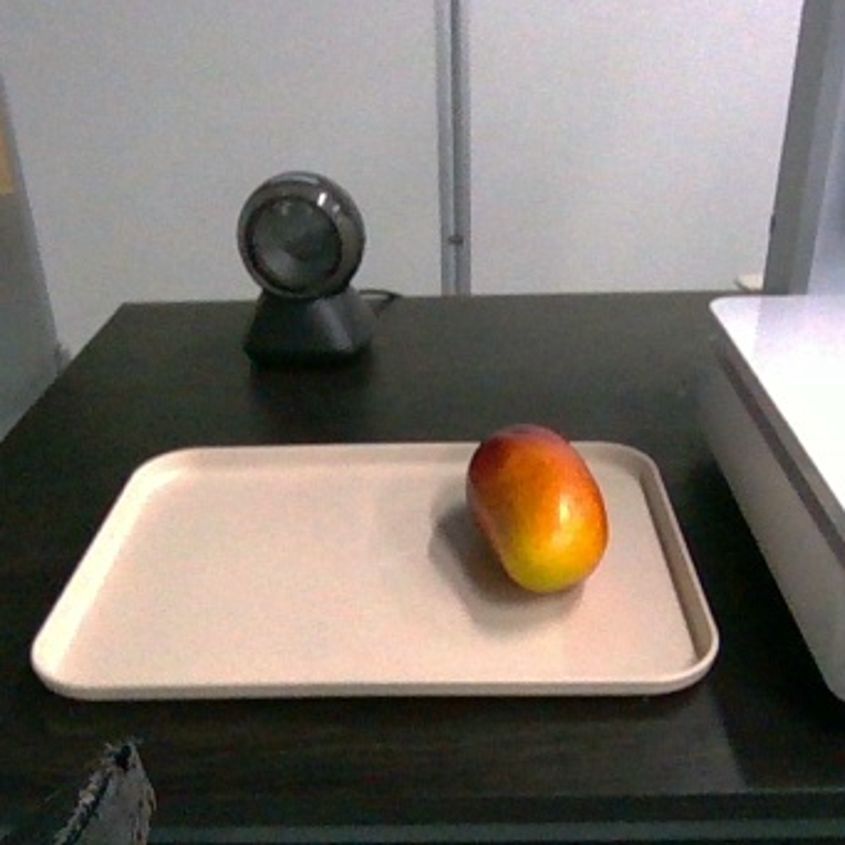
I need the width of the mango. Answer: The mango: about 6.1 centimeters.
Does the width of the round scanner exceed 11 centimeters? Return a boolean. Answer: false
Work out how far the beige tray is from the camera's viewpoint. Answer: The beige tray sits about 49.4 centimeters away.
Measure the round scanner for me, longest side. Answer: 13.6 centimeters, roughly.
